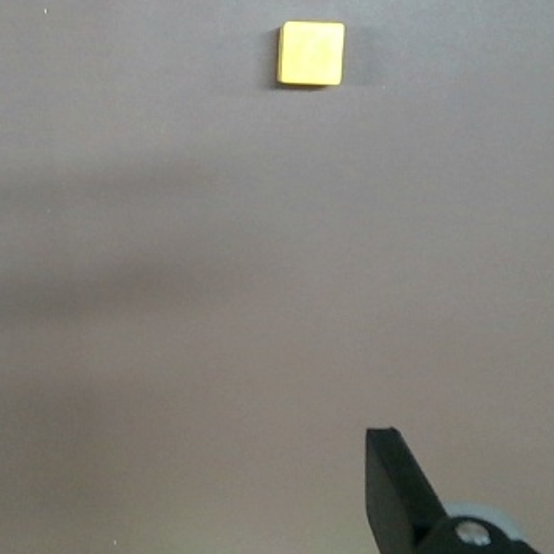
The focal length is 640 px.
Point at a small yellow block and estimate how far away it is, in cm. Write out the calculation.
Location: (309, 45)
Opposite edges: (278, 51), (341, 55)
Size in pixels = √((341 - 278)² + (55 - 51)²) = 63 px
Actual size ≈ 5.4 cm
Depth = focal length · actual size / size in pixels = 640 · 5.4 / 63 = 54.9 cm
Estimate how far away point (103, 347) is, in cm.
64.1
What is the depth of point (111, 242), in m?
0.619
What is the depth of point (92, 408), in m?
0.655
